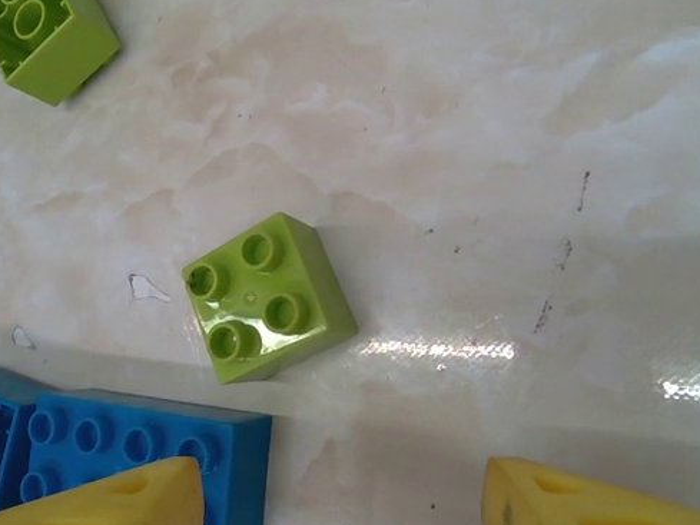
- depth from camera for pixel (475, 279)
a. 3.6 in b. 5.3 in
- b. 5.3 in
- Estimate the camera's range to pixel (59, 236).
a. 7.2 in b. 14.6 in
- a. 7.2 in
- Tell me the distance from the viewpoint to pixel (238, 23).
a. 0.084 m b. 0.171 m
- b. 0.171 m
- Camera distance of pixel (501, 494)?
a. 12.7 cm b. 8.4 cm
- b. 8.4 cm
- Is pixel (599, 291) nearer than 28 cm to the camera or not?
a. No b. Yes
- b. Yes
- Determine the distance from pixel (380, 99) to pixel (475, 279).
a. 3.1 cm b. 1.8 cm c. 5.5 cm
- c. 5.5 cm
